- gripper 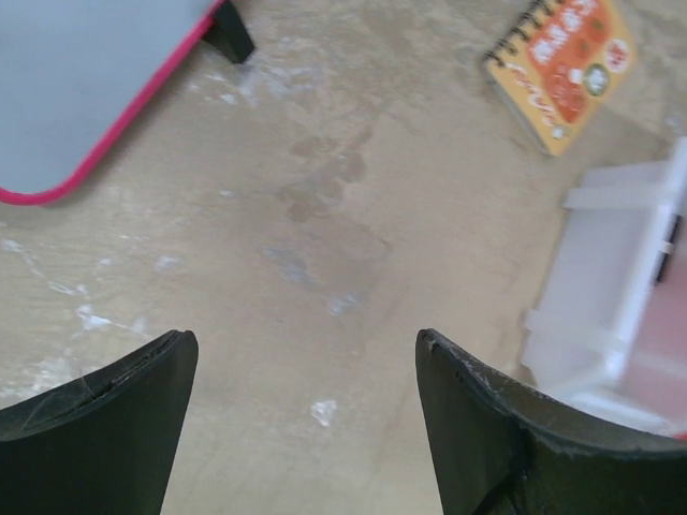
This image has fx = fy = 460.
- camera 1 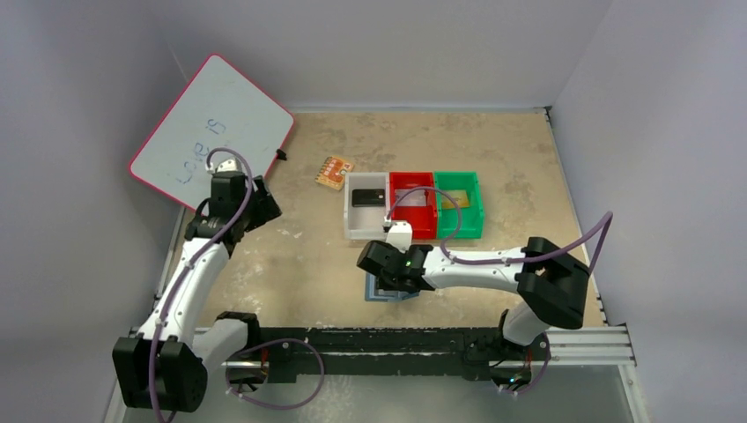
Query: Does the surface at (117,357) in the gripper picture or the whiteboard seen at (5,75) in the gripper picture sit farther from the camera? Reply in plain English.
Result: The more distant is the surface at (117,357) in the gripper picture.
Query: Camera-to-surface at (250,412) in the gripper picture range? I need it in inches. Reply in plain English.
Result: Its depth is about 10.9 in.
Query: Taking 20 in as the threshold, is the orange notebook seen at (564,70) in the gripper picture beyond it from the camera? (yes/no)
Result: no
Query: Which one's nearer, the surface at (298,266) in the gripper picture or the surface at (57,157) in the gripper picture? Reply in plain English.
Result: The surface at (57,157) in the gripper picture, I think.
